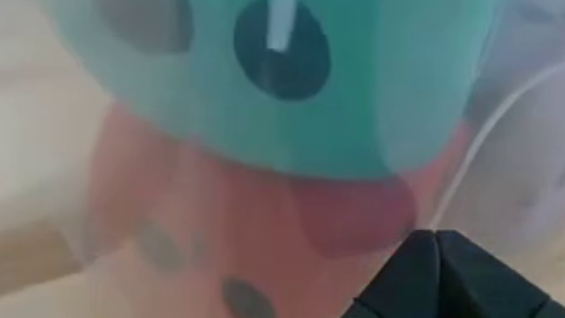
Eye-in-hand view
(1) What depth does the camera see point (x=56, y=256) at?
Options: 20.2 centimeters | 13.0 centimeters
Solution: 20.2 centimeters
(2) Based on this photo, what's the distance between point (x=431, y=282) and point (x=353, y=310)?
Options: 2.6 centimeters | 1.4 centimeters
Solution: 1.4 centimeters
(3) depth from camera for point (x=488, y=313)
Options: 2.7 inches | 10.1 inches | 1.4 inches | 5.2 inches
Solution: 2.7 inches
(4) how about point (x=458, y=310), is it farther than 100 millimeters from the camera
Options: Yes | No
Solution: No
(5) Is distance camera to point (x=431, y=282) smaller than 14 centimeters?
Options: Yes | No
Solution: Yes
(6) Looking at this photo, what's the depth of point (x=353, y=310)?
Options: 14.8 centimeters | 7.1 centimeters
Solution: 7.1 centimeters
